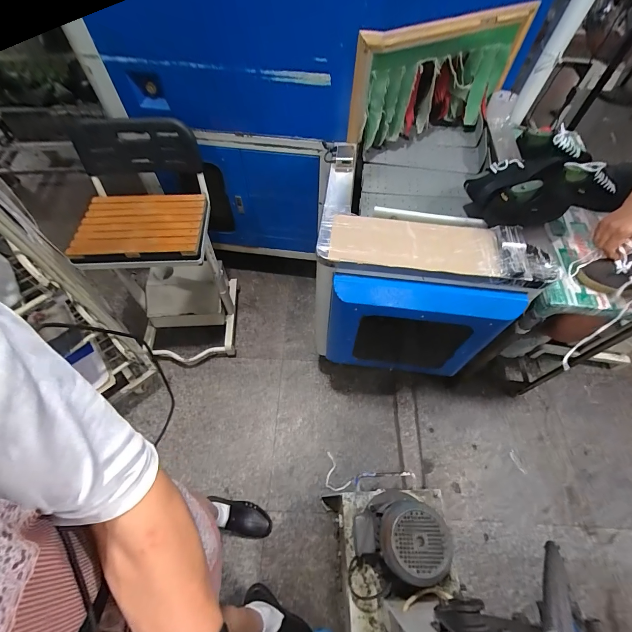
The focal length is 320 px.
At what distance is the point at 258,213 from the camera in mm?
1359

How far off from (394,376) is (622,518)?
3.121 feet

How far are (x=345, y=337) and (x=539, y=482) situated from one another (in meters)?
1.038

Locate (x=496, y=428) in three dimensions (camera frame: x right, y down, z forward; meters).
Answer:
(0.795, 0.496, 1.410)

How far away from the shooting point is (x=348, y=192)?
898mm

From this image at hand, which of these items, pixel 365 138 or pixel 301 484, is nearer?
pixel 365 138

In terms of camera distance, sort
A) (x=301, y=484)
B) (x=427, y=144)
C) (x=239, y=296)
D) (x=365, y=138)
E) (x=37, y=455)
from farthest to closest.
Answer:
(x=239, y=296), (x=301, y=484), (x=427, y=144), (x=365, y=138), (x=37, y=455)

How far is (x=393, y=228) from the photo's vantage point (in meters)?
0.846

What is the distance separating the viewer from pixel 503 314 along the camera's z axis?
0.820 meters

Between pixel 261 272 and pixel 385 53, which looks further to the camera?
pixel 261 272

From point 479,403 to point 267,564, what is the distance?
3.433 feet

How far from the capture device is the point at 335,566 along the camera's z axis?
113.9cm

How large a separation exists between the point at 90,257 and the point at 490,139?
133.9cm

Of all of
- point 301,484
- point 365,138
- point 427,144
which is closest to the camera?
point 365,138

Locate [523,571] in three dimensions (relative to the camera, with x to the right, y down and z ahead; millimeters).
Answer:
(731, 903, 1127)

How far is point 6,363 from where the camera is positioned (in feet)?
0.640

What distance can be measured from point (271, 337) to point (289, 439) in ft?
1.577

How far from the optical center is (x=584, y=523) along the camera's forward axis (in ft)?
3.915

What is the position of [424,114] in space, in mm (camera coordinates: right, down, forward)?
(350, -648, 1028)

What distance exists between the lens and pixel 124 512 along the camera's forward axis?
0.282 metres

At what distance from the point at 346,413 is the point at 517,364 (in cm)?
83.1

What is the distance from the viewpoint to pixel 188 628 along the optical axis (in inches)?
10.96

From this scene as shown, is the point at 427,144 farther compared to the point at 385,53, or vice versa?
the point at 427,144
